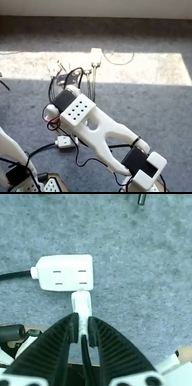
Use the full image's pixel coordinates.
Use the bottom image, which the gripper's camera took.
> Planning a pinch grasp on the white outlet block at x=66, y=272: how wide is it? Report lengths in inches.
1.3 in
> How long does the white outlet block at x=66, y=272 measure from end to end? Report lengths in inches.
2.2 in
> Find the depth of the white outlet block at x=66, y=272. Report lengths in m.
0.161 m
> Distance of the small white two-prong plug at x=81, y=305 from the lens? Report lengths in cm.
14.2 cm
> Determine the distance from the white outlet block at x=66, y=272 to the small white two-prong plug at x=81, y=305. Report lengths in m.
0.035 m
